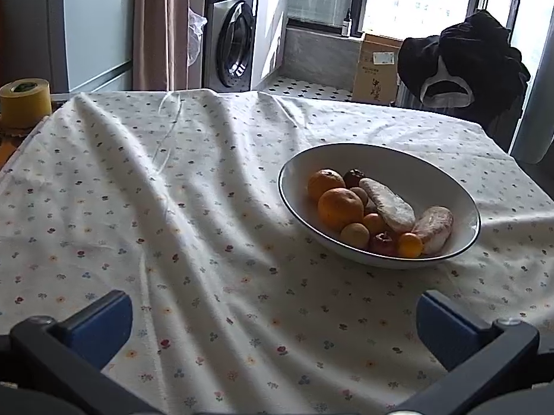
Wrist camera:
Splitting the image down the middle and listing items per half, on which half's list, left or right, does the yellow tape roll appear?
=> left
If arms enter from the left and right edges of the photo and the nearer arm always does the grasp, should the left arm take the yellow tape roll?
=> yes
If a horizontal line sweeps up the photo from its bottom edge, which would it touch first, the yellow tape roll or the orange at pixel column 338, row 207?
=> the orange
